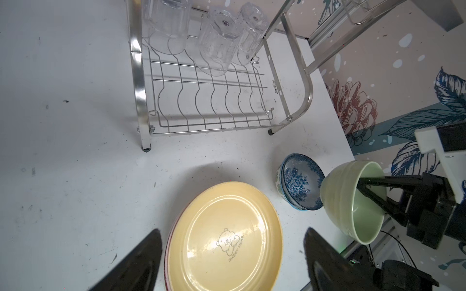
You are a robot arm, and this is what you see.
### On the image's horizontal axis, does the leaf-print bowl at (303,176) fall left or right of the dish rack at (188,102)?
right

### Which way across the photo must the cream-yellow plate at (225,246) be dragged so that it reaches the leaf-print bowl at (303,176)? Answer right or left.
right

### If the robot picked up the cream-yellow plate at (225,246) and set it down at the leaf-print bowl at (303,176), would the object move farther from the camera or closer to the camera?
farther

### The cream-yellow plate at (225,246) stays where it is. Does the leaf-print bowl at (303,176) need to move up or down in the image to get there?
down

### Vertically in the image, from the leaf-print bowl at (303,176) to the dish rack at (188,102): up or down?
up

